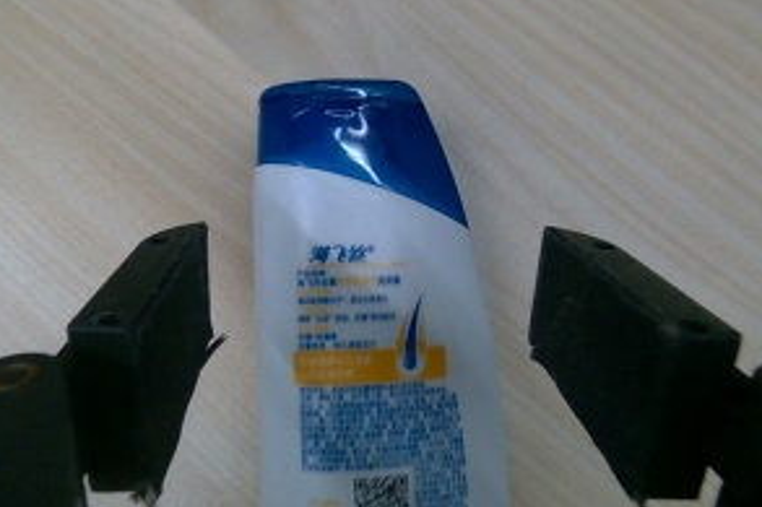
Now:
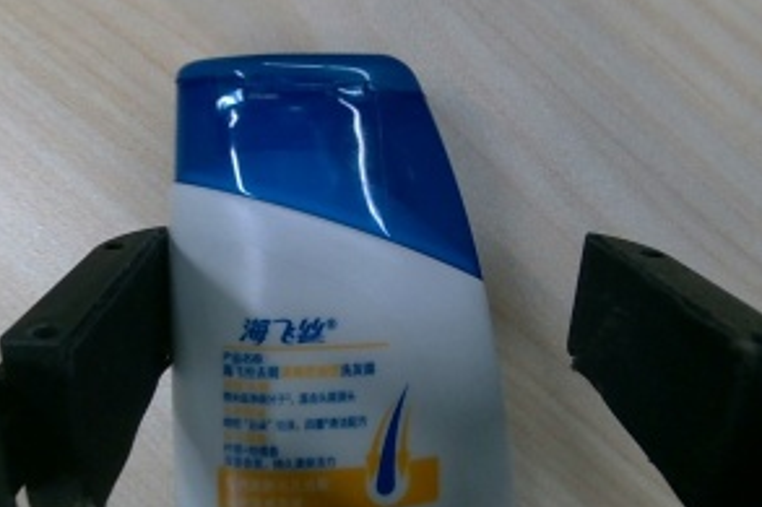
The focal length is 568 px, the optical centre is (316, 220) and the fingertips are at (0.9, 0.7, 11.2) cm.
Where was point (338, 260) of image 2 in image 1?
[373, 207]
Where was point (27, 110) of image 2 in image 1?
[136, 132]
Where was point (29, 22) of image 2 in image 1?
[139, 70]
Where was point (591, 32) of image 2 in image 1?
[535, 76]
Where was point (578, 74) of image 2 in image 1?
[528, 104]
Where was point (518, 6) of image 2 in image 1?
[484, 59]
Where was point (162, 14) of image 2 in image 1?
[235, 64]
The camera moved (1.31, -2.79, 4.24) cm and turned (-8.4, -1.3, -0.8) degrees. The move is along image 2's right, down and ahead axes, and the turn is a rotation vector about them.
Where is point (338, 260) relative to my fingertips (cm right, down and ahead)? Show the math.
Match in image 1: (373, 207)
Lens distortion: small
Corrected for the turn = (373, 207) rotated by (8.4, 1.3, 0.8) degrees = (388, 124)
Shift in y = 124 - 260 = -136 px
Pixels from centre = 124 - 220 = -96 px
Depth = (focal length · move down - pixels from centre · move ahead) / shift = (568 · (-2.79) - (-96) · 4.24) / (-136) = (-1584.72 - (-407.04)) / (-136) = -1177.68 / (-136) = 8.7 cm
Right of the camera = (x - centre x) · depth / focal length = (338 - 316) · 8.7 / 568 = 0.3 cm
Down from the camera = (y - centre y) · depth / focal length = (260 - 220) · 8.7 / 568 = 0.6 cm
Offset = (right, down, depth) - fingertips = (0.3, 0.6, 8.7) - (0.9, 0.7, 11.2) = (-0.6, -0.1, -2.5) cm
Between the fingers? yes
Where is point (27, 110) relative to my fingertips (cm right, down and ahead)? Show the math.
Match in image 1: (136, 132)
Lens distortion: small
Corrected for the turn = (136, 132) rotated by (8.4, 1.3, 0.8) degrees = (146, 43)
Shift in x = 146 - 27 = 119 px
Pixels from centre = 146 - 316 = -170 px
Depth = (focal length · move right - pixels from centre · move ahead) / shift = (568 · 1.31 - (-170) · 4.24) / 119 = (744.08 - (-720.8)) / 119 = 1464.88 / 119 = 12.3 cm
Right of the camera = (x - centre x) · depth / focal length = (27 - 316) · 12.3 / 568 = -6.3 cm
Down from the camera = (y - centre y) · depth / focal length = (110 - 220) · 12.3 / 568 = -2.4 cm
Offset = (right, down, depth) - fingertips = (-6.3, -2.4, 12.3) - (0.9, 0.7, 11.2) = (-7.2, -3.1, 1.1) cm
Between the fingers? no
